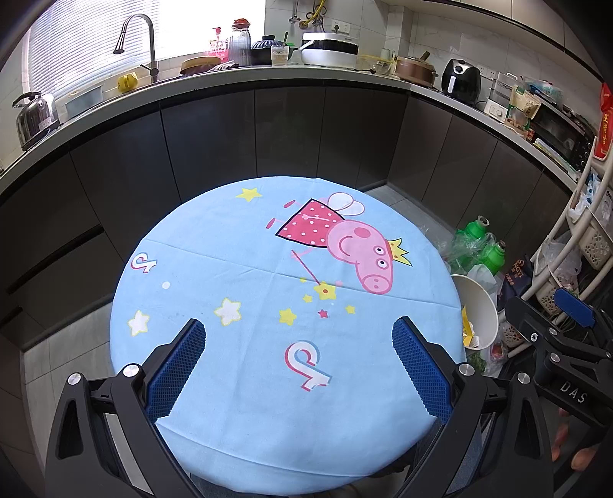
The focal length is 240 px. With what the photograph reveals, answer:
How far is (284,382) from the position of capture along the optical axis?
0.239m

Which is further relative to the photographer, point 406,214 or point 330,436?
point 406,214

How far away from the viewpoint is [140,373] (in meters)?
0.062

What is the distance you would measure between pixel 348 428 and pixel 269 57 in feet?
4.299

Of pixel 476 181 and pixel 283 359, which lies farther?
pixel 476 181

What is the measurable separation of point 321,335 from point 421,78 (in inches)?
65.42

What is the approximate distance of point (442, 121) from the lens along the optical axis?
1020 mm

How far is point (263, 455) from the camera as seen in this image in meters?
0.177

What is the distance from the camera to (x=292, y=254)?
1.203 feet

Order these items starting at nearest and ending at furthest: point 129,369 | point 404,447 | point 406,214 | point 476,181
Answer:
point 129,369 → point 404,447 → point 476,181 → point 406,214

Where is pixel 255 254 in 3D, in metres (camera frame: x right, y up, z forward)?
(-0.070, 0.005, 0.364)

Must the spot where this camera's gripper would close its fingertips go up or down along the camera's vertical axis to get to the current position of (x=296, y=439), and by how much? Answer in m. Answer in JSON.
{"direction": "down", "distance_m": 0.158}

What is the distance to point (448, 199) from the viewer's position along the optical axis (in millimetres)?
1244

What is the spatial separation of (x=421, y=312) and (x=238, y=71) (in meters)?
0.856

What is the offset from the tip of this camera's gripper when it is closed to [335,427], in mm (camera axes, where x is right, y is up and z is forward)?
(38, -149, 73)

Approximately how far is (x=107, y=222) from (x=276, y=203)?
27.40 inches

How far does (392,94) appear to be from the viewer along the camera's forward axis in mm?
1040

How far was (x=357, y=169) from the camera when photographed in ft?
4.372

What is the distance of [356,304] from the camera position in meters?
0.313

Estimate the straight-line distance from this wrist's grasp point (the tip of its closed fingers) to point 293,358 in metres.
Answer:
0.155

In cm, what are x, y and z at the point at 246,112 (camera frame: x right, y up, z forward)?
(-19.9, 53.1, 72.6)

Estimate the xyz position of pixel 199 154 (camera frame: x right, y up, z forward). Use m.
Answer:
(-0.365, 0.371, 0.739)

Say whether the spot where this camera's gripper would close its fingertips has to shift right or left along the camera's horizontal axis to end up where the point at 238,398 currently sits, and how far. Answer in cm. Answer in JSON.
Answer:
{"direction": "left", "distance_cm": 6.9}

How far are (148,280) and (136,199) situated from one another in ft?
1.860

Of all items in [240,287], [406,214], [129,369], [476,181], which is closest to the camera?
[129,369]

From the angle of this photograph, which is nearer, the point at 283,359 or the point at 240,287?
the point at 283,359

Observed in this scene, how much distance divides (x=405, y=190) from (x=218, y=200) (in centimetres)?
144.0
